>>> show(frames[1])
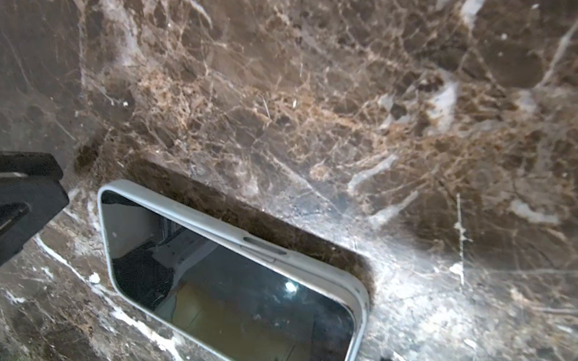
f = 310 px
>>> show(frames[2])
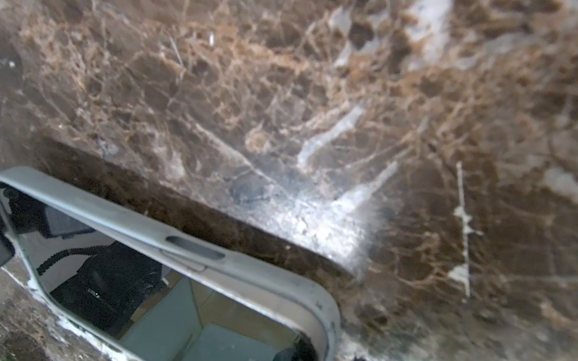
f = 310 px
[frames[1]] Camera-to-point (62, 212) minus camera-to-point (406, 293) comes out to 10.1 cm.
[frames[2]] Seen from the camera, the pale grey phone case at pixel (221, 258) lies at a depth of 10.1 cm.
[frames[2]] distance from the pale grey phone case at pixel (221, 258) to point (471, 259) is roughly 7.4 cm
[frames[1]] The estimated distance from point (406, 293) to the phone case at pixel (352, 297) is 2.4 cm.
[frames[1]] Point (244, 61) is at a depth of 13.6 cm.
